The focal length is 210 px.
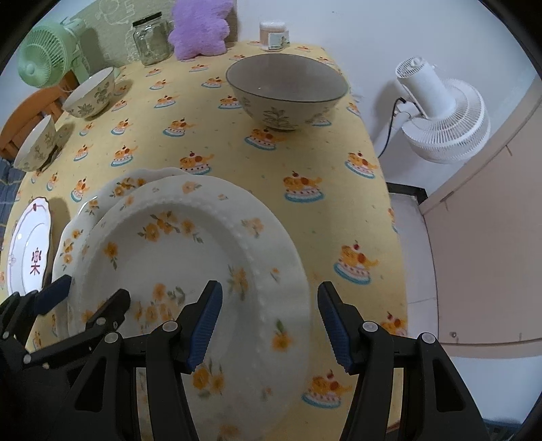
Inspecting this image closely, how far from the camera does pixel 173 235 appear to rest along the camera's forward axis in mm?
142

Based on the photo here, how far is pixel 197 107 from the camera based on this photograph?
0.799 feet

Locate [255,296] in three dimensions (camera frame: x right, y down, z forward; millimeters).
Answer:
(-7, 33, 105)

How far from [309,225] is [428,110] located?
1.572 ft

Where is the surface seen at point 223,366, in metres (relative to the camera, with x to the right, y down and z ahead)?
(-0.028, 0.081, 0.106)

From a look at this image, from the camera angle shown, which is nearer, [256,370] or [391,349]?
[391,349]

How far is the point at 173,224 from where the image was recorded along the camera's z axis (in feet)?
0.46

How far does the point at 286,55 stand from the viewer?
193 mm

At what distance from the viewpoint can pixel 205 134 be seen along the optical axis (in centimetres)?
22.3

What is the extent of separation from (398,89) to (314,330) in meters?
0.72

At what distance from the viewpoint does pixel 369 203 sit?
0.652 ft

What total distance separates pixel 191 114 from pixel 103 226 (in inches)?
7.46

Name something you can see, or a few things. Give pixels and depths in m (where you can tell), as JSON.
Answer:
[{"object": "white fan", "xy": [444, 115]}, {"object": "scalloped floral plate", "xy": [101, 196], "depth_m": 0.150}]

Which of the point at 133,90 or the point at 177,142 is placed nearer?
the point at 177,142

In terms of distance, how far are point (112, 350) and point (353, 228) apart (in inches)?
7.91

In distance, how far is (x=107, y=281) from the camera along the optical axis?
132 millimetres

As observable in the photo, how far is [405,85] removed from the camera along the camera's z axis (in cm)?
31.5

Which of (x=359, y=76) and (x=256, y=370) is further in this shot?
(x=359, y=76)
